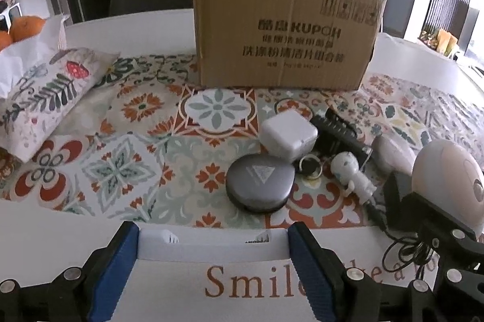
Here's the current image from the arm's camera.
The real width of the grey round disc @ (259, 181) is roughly 5.3 centimetres.
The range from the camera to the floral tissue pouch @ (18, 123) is 20.7 centimetres.
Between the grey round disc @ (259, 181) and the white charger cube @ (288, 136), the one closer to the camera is the grey round disc.
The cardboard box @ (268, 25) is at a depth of 24.1 centimetres.
